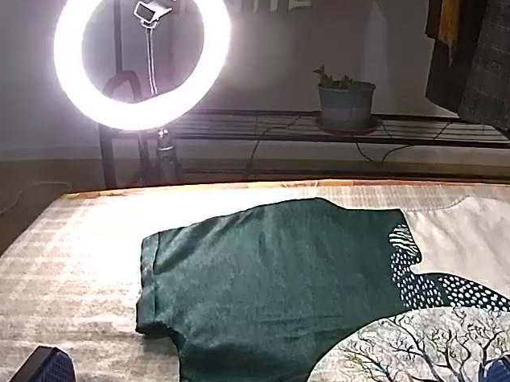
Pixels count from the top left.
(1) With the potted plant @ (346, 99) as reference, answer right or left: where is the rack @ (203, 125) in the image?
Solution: left
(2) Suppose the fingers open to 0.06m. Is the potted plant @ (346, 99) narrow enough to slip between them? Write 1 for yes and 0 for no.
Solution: 0
